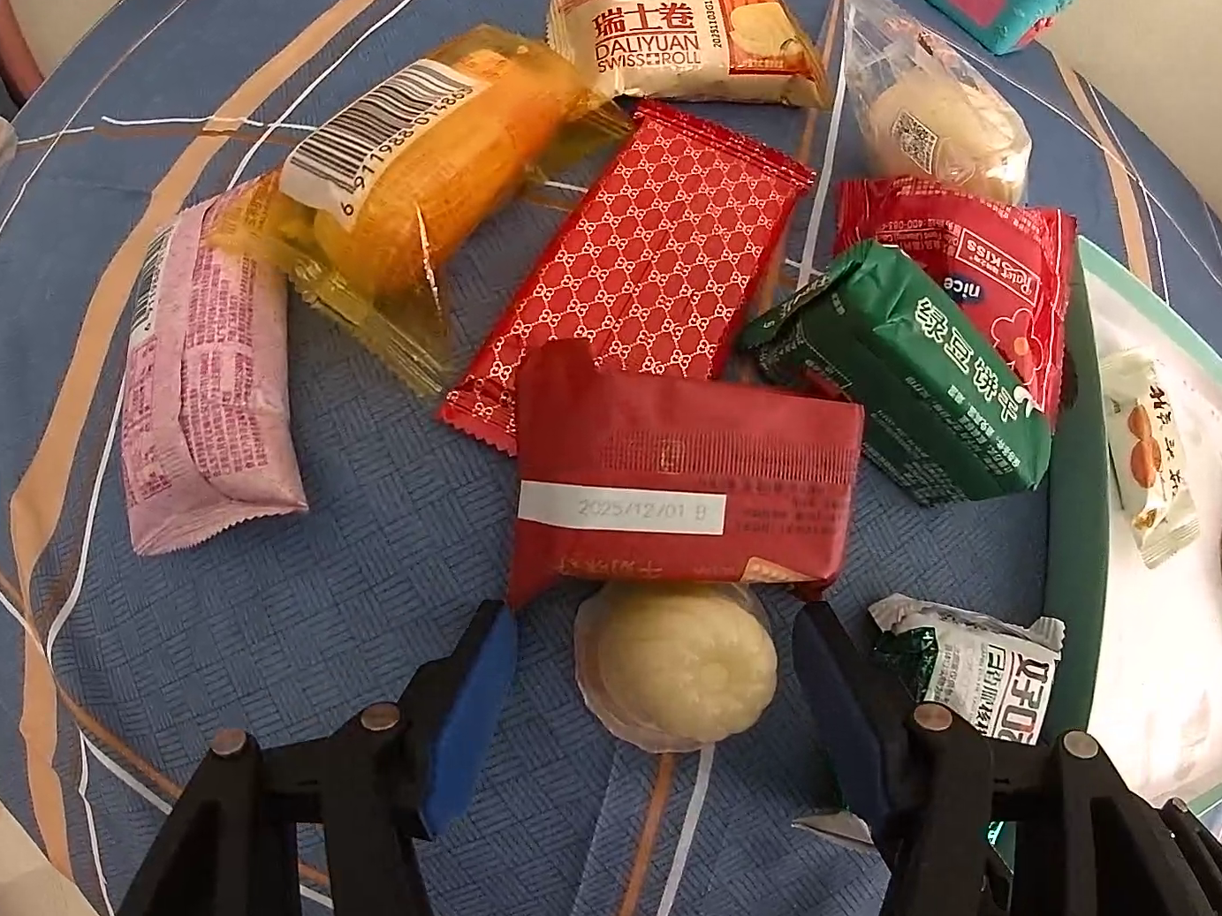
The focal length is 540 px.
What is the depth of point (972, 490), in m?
0.122
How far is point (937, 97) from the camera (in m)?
0.111
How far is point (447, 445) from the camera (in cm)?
12.4
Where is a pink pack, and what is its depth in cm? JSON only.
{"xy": [208, 452], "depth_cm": 8.7}
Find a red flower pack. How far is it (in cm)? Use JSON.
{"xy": [645, 476], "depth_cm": 10.1}
